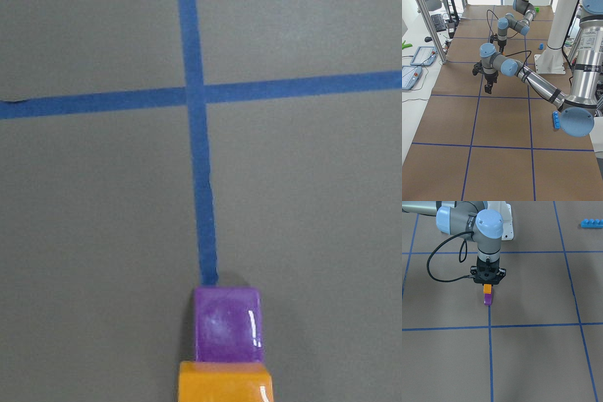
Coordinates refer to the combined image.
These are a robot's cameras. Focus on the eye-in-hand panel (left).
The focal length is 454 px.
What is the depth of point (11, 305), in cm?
23.4
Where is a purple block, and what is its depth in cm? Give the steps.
Position in the image: (227, 328)
Edge pixels: (194, 324), (261, 324)
Span in pixels = 261 - 194 = 67 px
Physical span ≈ 3.2 cm
Distance from the camera = focal length · physical span / span in pixels = 454 · 3.2 / 67 = 21.7 cm
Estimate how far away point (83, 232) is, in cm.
23.6
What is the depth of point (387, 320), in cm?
23.7
